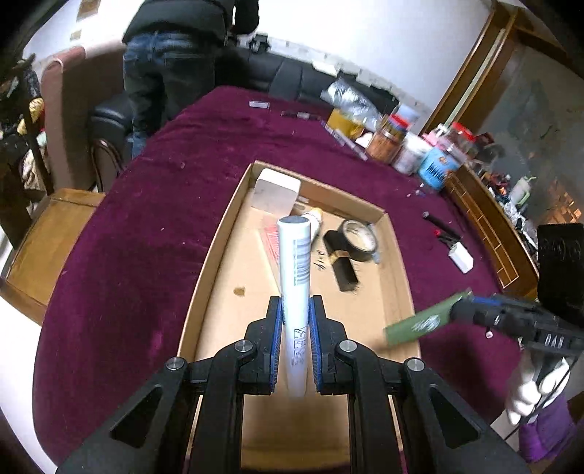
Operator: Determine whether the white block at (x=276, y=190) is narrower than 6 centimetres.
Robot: yes
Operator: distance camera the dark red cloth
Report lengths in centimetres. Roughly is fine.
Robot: 14
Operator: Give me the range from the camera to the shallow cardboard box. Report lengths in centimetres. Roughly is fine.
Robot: 13
